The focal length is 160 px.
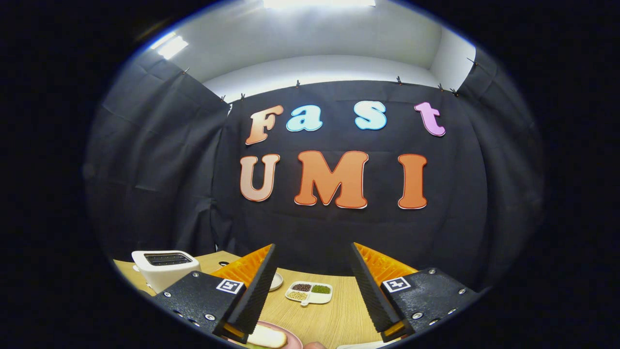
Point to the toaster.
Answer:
(164,269)

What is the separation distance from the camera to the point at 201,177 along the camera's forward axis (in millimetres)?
935

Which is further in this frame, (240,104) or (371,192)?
(240,104)

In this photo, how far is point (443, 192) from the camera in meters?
0.626

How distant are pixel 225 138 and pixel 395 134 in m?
1.219

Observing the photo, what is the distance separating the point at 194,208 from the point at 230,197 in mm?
291

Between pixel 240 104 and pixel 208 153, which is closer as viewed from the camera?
pixel 208 153

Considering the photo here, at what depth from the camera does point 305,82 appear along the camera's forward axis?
3.476 ft

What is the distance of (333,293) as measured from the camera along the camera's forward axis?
0.444 metres

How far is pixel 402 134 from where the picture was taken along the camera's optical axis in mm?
744

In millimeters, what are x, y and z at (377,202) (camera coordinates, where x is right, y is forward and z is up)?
(302, 720, -121)

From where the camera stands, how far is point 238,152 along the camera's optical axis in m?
1.047

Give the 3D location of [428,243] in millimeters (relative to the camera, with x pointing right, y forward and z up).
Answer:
(585, 599, -368)

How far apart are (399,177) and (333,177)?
33.9 centimetres

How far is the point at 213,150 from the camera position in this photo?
41.27 inches

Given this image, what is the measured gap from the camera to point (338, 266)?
70.6cm

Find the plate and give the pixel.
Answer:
(290, 334)

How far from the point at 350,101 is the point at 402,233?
91.9cm

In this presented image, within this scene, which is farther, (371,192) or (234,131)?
(234,131)
